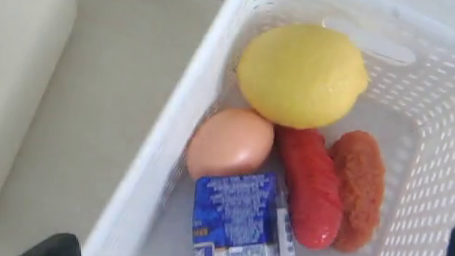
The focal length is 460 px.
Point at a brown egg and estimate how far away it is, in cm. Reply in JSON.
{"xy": [232, 143], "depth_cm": 24.6}
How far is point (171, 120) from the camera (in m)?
0.20
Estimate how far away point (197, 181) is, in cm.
23.9
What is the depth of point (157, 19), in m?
0.31
